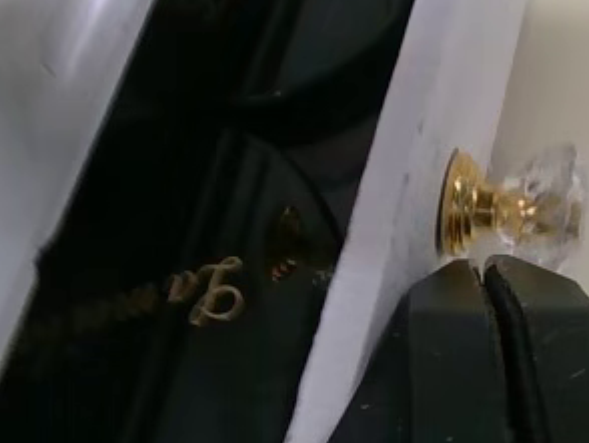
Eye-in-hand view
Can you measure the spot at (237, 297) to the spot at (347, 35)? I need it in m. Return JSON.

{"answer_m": 0.042}

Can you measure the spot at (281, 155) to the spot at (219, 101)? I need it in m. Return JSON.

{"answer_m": 0.013}

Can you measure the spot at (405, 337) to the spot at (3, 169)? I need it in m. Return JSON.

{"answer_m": 0.040}

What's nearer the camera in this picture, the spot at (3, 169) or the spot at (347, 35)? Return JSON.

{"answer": "spot at (3, 169)"}

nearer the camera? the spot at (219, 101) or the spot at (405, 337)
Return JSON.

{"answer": "spot at (405, 337)"}

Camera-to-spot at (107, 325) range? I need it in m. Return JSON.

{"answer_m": 0.100}

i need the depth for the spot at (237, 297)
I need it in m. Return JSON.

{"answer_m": 0.100}

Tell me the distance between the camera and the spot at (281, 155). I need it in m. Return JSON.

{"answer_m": 0.109}

